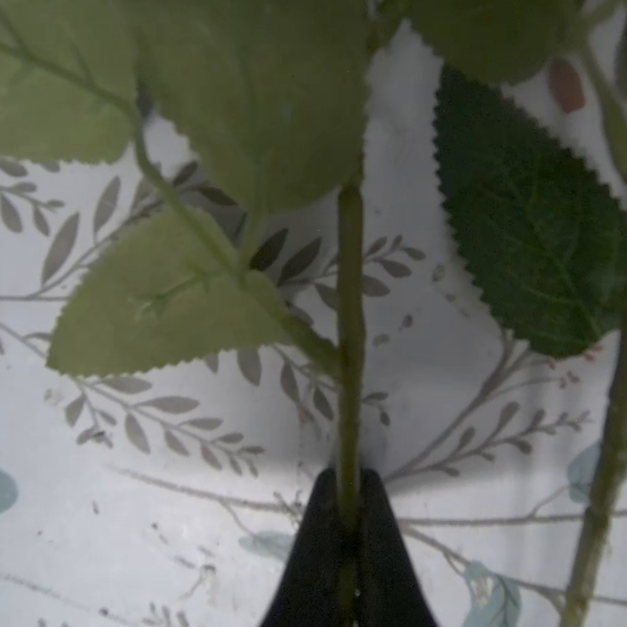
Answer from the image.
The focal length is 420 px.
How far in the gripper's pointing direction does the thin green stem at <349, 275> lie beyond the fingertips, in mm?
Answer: 11 millimetres
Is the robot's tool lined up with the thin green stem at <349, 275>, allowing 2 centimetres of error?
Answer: No
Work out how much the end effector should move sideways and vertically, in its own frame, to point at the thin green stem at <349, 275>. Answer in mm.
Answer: Left by 2 millimetres; up by 47 millimetres
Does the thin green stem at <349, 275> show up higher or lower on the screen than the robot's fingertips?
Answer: Higher
